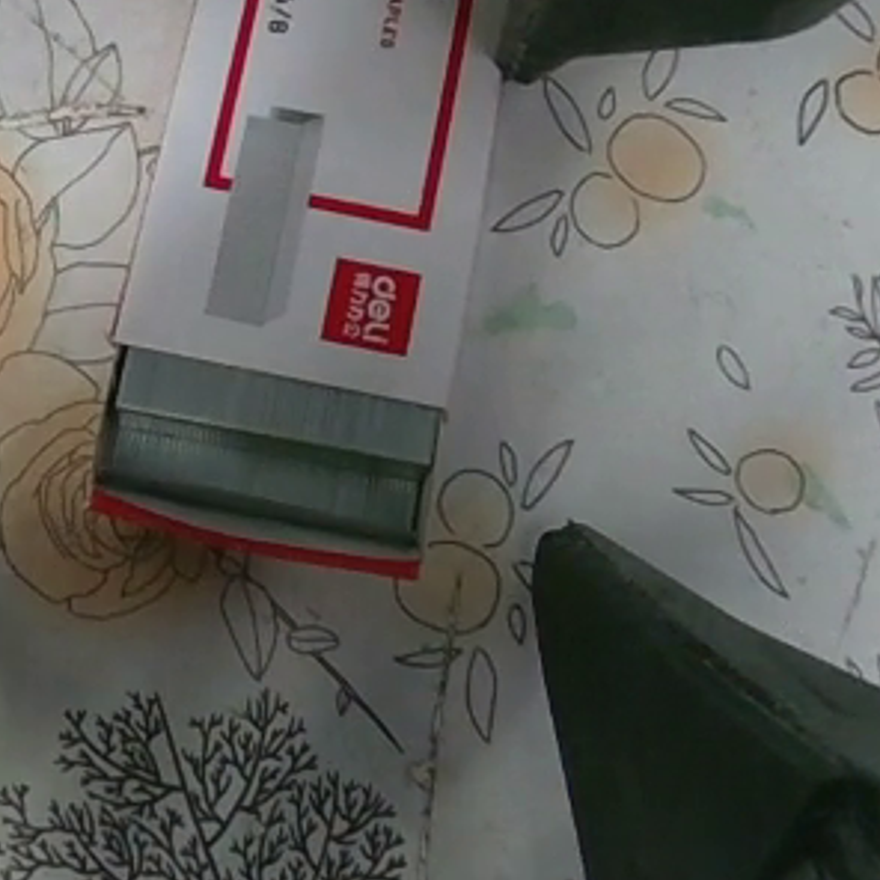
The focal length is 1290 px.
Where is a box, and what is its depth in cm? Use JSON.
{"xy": [316, 206], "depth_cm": 14.9}
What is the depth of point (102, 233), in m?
0.161
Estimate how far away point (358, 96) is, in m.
0.151
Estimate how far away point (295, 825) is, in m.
0.150
